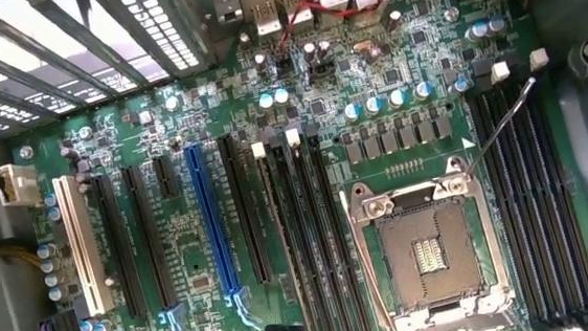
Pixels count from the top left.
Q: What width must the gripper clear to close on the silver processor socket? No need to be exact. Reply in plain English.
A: Somewhere near 74 mm.
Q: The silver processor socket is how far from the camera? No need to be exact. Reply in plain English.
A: Roughly 238 mm.
